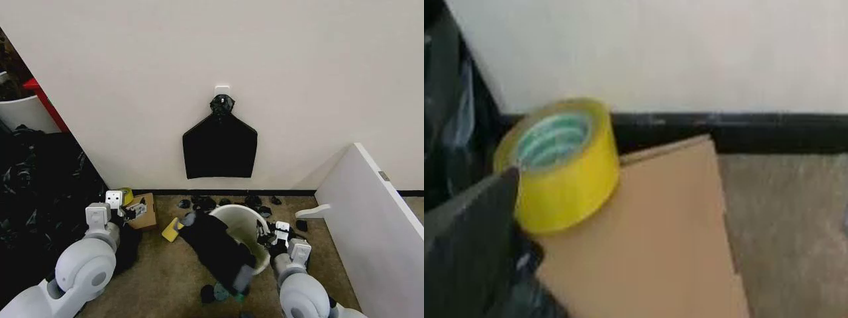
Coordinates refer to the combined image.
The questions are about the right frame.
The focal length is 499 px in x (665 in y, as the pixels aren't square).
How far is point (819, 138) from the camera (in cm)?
53.5
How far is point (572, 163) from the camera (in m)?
0.460
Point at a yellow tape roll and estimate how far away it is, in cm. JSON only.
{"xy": [557, 163], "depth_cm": 46.2}
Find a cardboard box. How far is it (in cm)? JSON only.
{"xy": [652, 268], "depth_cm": 47.0}
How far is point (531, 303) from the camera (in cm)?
46.7
